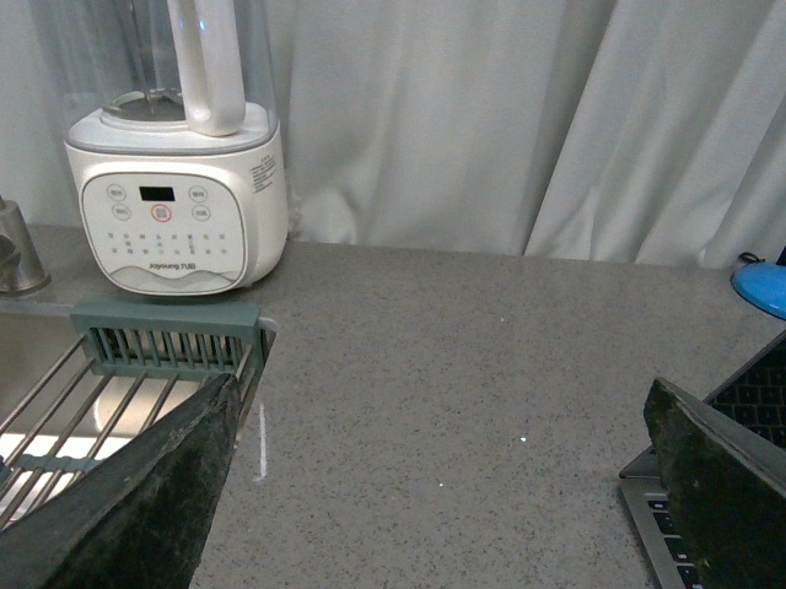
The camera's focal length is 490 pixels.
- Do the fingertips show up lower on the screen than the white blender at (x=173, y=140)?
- yep
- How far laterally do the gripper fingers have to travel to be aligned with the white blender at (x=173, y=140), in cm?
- left 21.5 cm
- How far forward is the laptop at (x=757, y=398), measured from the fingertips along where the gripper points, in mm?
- approximately 123 mm
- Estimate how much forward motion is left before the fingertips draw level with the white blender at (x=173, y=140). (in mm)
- approximately 392 mm
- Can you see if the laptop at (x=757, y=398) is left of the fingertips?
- nope
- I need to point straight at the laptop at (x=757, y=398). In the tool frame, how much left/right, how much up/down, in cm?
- right 18.8 cm; down 11.1 cm
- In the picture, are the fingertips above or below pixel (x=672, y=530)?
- above
